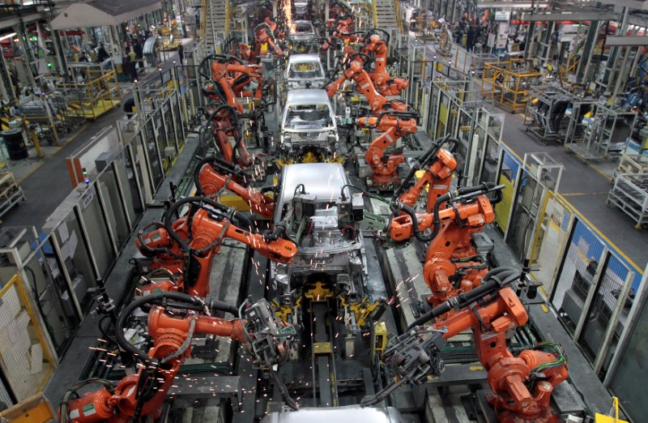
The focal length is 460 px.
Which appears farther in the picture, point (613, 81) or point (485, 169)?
point (613, 81)

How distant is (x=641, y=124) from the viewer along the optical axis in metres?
12.8

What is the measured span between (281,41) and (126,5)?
8.56 meters

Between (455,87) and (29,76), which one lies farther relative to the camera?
(29,76)

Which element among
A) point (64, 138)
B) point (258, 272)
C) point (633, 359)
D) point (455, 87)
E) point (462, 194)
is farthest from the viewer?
point (64, 138)

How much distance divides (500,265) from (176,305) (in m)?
4.94

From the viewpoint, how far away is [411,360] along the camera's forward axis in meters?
4.14

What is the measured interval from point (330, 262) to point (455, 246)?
5.56 feet

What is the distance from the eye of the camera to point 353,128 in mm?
11945

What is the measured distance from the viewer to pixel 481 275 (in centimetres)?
599

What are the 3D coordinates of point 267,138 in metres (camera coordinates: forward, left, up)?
(11.74, 1.44, 1.88)

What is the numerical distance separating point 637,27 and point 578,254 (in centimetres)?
1822

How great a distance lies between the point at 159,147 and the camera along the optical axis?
1025cm

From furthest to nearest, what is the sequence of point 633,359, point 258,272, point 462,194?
point 258,272, point 462,194, point 633,359

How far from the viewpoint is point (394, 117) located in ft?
30.6

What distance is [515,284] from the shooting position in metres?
6.42

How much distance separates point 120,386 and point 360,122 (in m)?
6.98

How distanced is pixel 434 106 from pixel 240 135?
5.62 meters

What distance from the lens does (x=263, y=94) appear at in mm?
15078

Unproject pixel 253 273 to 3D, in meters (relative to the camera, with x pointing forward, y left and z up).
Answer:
(7.43, 1.15, -1.01)

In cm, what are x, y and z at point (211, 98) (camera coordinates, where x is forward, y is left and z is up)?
(1255, 310, 310)

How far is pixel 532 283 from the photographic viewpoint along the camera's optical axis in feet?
19.4
